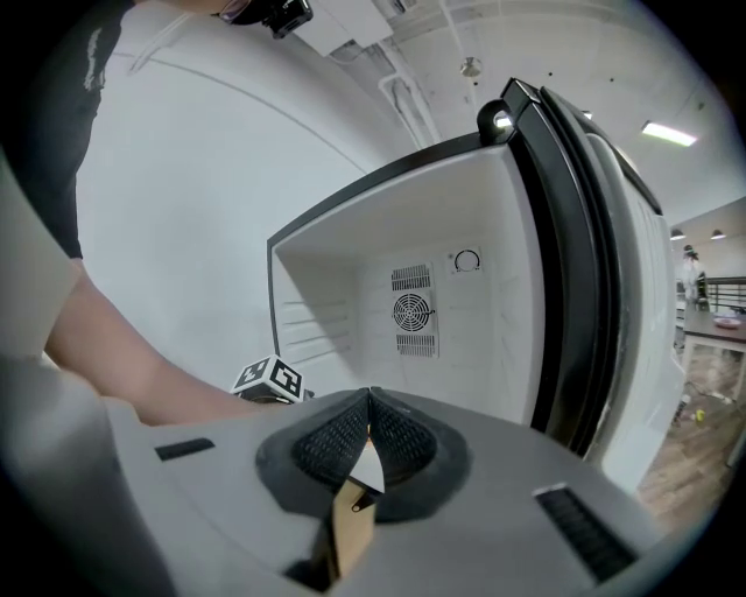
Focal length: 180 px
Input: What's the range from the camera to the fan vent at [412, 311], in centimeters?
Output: I'd say 35.3 cm.
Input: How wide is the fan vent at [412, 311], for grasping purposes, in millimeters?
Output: It's about 79 mm across.
